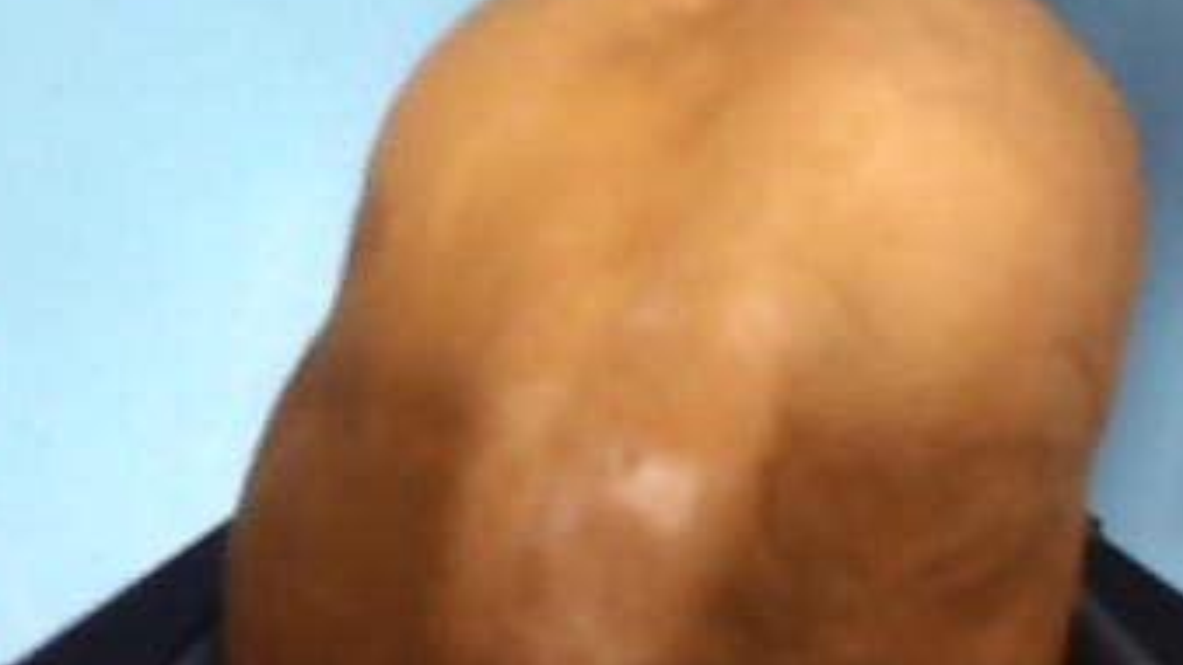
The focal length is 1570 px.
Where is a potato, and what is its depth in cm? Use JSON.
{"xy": [659, 540], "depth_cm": 8.1}
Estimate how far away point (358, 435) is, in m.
0.087
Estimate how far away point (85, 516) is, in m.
0.153
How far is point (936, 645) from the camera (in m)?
0.087
